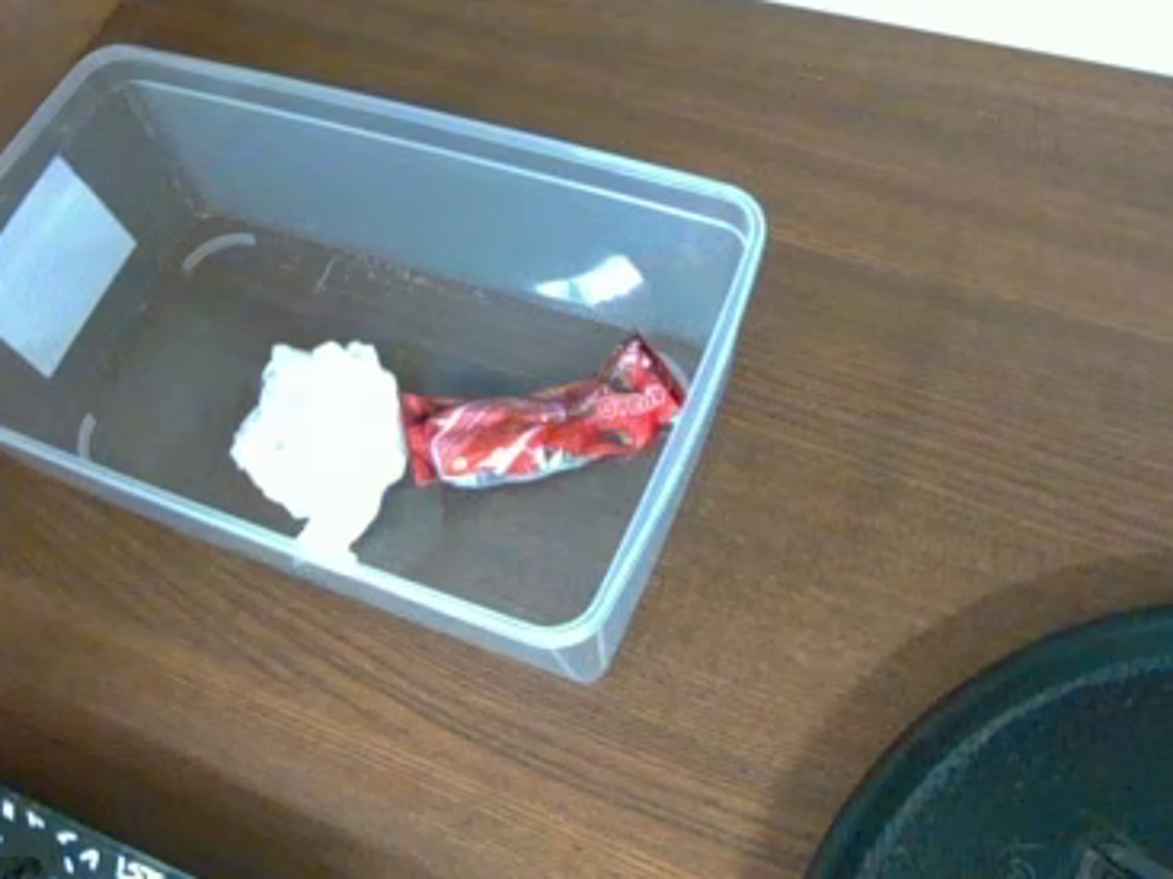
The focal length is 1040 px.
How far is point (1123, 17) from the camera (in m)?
0.483
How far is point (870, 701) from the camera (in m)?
0.400
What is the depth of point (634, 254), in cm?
42.8
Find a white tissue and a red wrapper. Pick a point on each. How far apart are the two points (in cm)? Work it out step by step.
White tissue: at (318, 452), depth ≈ 44.4 cm
Red wrapper: at (487, 442), depth ≈ 43.4 cm
Offset in the image plane ≈ 7.3 cm
Depth offset = 44.4 − 43.4 = 1.0 cm
Straight-line distance = √(offset in the image plane² + depth offset²) = √(7.3² + 1.0²) = 7.4 cm
